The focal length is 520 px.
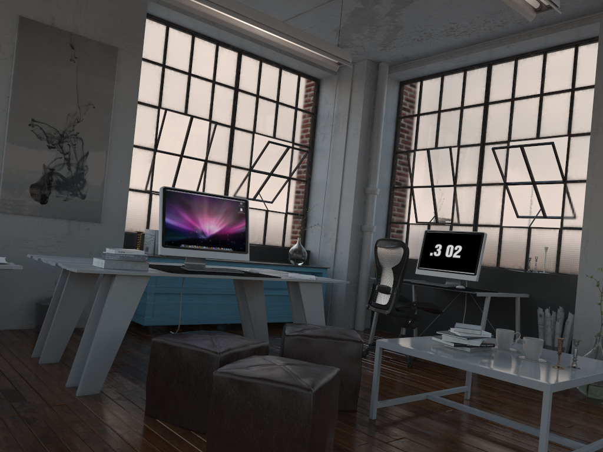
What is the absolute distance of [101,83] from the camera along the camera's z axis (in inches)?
189

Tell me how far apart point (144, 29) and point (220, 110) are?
1.25 meters

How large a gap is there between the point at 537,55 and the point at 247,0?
3.01m

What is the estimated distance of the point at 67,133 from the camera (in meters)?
4.62

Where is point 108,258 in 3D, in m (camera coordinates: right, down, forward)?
(-1.13, 0.10, 3.05)

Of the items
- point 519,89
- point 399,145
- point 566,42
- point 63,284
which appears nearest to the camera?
point 63,284

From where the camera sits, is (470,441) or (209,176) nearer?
(470,441)

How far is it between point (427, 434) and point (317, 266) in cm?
343

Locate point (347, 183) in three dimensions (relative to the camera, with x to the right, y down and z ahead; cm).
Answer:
(56, -69, 637)

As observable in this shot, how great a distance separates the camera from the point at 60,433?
2.31 metres

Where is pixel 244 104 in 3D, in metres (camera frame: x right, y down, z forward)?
(-0.68, -1.62, 6.20)

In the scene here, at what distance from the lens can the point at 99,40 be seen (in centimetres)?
477

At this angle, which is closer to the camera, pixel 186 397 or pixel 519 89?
pixel 186 397

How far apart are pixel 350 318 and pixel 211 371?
159 inches

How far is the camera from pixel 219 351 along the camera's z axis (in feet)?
8.12

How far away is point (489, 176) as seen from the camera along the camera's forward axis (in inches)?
224

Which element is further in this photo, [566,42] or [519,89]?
[519,89]

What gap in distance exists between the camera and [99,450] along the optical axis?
218cm

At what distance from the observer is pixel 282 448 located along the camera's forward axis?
6.57ft

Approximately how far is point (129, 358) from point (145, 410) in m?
1.23

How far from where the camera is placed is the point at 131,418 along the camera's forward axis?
2.58 m

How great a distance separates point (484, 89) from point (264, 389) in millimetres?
4911

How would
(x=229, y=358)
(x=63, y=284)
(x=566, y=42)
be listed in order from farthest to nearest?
(x=566, y=42) > (x=63, y=284) > (x=229, y=358)
